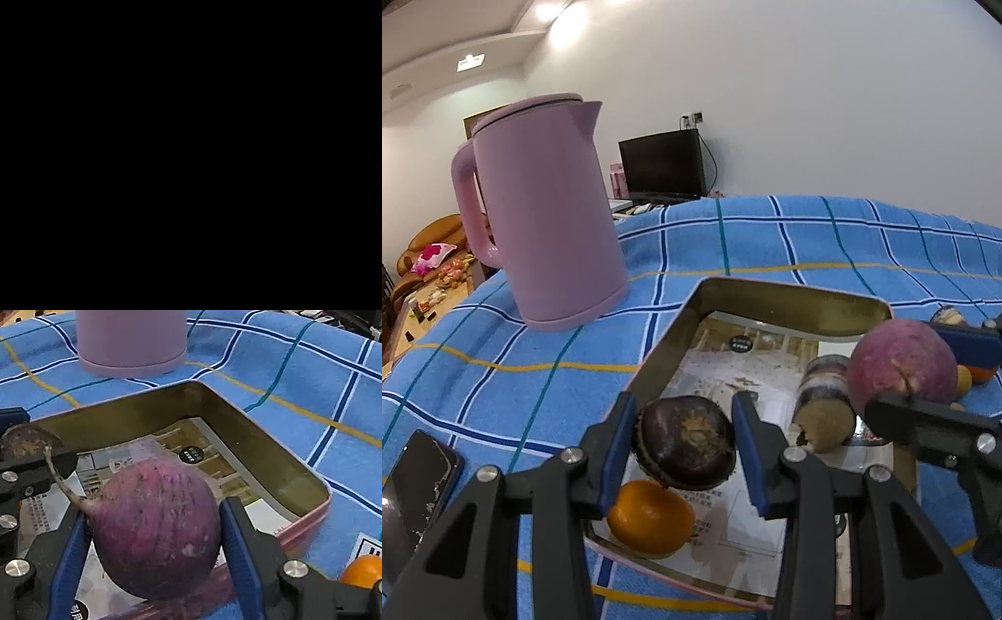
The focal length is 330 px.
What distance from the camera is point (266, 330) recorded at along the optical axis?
1.205 ft

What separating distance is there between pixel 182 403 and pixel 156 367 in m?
0.111

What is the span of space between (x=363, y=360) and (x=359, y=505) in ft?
0.588

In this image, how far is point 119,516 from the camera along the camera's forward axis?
10.0cm

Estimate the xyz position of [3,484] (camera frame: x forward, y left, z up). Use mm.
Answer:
(120, 76, -10)

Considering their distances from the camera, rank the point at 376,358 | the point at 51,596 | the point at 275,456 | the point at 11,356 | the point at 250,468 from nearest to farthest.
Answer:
the point at 51,596, the point at 275,456, the point at 250,468, the point at 376,358, the point at 11,356

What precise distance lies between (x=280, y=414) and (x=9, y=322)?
171.3 centimetres

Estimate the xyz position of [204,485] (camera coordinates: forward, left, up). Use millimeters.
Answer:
(113, -5, -7)

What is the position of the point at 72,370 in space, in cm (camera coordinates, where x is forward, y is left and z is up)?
(36.2, 14.0, 11.1)

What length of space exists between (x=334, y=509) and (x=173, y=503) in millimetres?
164

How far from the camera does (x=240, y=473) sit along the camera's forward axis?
24.2cm

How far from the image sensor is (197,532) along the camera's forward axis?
4.01 inches

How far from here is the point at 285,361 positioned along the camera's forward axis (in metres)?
0.344

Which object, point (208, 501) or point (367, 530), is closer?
point (208, 501)

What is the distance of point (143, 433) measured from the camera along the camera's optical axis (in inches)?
10.51

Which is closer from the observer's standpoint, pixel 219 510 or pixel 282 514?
pixel 219 510

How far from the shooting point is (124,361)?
1.128ft

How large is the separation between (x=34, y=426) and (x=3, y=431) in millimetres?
19

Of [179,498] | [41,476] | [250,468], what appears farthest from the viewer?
[250,468]

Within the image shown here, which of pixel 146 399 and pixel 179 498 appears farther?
pixel 146 399

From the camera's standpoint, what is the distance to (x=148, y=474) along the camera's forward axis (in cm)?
10.8

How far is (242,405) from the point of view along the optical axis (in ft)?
1.045

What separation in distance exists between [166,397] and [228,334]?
0.187 metres
